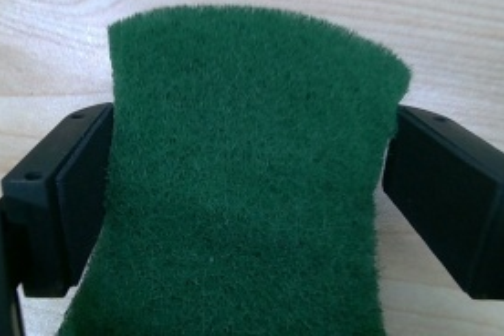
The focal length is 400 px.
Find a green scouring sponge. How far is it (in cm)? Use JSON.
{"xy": [256, 94], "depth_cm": 8.7}
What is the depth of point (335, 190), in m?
0.083
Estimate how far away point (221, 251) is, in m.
0.079
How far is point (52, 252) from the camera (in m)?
0.067
